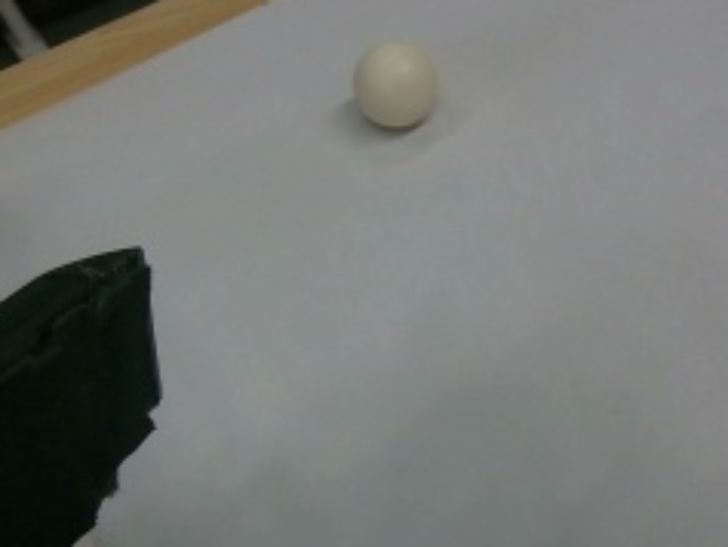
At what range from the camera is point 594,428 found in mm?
218

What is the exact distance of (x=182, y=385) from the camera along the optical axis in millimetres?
251

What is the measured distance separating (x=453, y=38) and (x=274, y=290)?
0.616 feet

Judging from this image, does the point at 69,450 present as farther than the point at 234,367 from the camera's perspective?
No

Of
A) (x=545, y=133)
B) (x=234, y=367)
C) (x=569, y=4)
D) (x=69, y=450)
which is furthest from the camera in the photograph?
(x=569, y=4)

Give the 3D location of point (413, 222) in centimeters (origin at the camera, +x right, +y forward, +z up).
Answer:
(2.1, 28.5, 2.2)

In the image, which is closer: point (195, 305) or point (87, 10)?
point (195, 305)

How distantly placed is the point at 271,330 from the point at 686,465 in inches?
6.04

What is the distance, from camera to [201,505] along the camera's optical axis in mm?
221

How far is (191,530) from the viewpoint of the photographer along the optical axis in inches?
8.53

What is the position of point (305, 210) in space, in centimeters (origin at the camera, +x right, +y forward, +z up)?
(-2.5, 29.9, 2.8)

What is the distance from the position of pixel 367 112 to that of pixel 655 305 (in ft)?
0.51

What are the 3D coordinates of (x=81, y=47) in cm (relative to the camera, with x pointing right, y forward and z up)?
(-18.5, 45.0, 14.9)

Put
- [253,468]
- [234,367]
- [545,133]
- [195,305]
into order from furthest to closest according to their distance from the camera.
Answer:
1. [545,133]
2. [195,305]
3. [234,367]
4. [253,468]

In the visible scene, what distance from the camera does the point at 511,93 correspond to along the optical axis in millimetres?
331

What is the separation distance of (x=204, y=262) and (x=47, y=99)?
20.7cm

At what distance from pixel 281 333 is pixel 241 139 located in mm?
121

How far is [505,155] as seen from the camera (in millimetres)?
304

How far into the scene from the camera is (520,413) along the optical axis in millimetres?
225

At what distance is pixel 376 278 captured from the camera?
27.0cm

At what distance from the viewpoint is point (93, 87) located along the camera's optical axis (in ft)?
1.25

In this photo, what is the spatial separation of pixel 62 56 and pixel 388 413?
351mm

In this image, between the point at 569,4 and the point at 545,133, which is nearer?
the point at 545,133
